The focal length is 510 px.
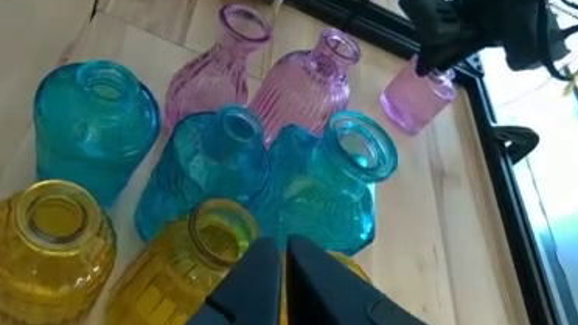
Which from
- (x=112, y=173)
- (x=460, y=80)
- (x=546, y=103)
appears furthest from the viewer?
(x=546, y=103)

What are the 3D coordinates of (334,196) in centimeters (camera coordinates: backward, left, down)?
(-27.9, -2.4, 1.9)

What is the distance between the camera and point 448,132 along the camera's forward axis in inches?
26.63

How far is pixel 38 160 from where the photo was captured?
284 millimetres

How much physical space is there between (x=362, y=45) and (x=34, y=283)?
58.6 cm

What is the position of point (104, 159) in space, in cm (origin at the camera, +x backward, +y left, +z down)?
(-26.7, 10.0, -0.2)

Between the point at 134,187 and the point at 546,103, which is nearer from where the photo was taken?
the point at 134,187

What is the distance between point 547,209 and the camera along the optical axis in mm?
2408

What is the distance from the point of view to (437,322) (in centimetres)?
46.9

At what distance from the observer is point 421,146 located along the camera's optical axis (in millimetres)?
628

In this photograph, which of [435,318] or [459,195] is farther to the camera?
[459,195]

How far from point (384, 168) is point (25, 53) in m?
0.330

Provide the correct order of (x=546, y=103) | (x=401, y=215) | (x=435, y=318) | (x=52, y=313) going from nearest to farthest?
(x=52, y=313)
(x=435, y=318)
(x=401, y=215)
(x=546, y=103)

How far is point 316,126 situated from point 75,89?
163mm

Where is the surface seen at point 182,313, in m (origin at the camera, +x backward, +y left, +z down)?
(-0.232, 0.050, 0.070)

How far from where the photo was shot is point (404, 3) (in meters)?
0.484

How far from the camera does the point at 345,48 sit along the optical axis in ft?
1.100

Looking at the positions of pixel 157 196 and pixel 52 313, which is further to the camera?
pixel 157 196

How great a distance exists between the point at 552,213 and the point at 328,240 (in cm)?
242.0

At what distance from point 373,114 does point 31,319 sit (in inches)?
18.83

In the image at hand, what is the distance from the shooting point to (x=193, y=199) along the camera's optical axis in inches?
11.14

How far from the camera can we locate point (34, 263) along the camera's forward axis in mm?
202

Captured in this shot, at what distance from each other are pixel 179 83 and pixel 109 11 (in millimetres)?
203
